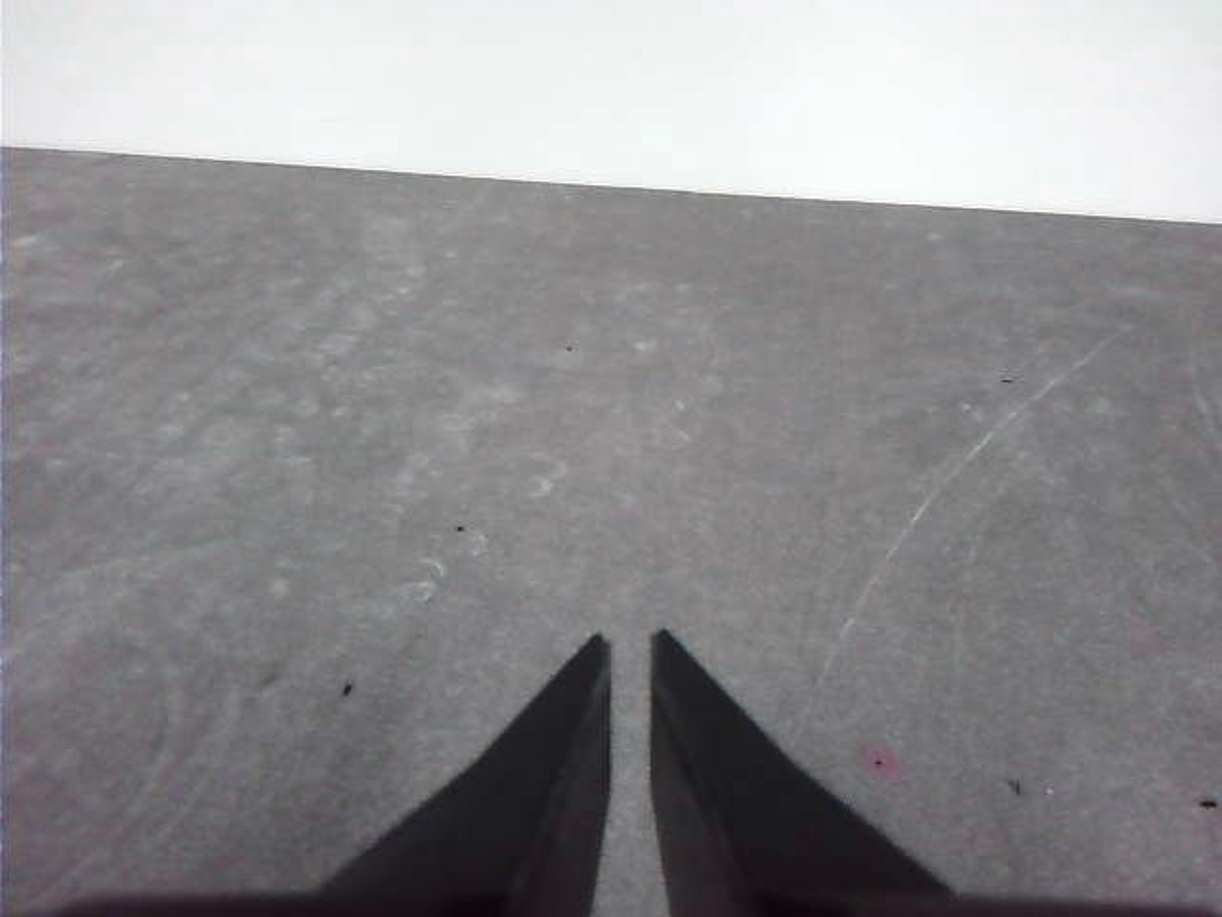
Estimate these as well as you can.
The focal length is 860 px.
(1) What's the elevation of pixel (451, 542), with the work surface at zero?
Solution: Its height is 0.0 cm.
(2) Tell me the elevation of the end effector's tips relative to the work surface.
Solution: The drop is 11.6 cm.
